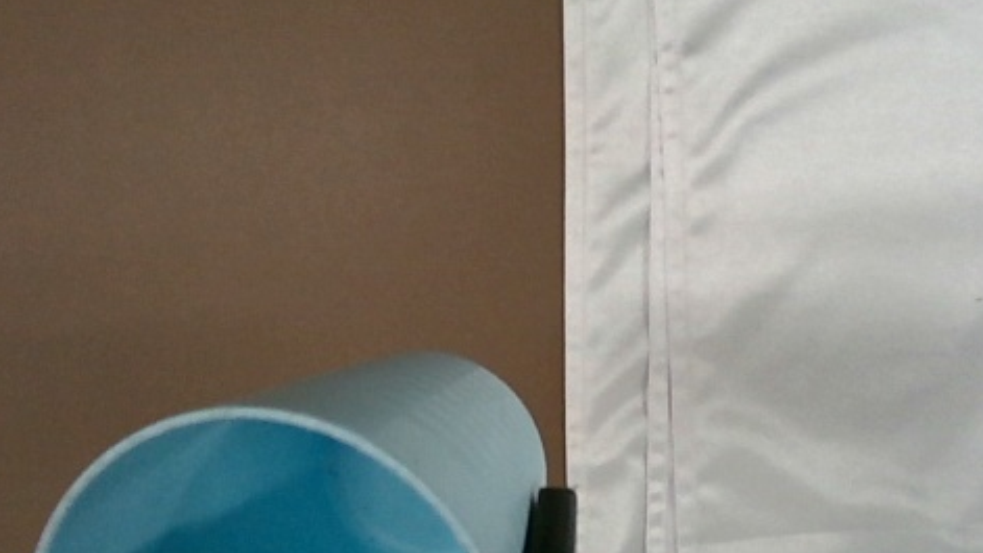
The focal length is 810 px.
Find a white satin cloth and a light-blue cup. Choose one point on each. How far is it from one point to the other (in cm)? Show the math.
White satin cloth: pixel (904, 63), depth ≈ 41.0 cm
Light-blue cup: pixel (345, 481), depth ≈ 20.7 cm
Gap across the image ≈ 27.3 cm
Depth gap = 41.0 - 20.7 = 20.3 cm
Total distance = √(gap across the image² + depth gap²) = √(27.3² + 20.3²) = 34.0 cm
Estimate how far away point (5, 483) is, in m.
0.434
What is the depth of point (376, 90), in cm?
41.6
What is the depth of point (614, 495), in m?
0.431
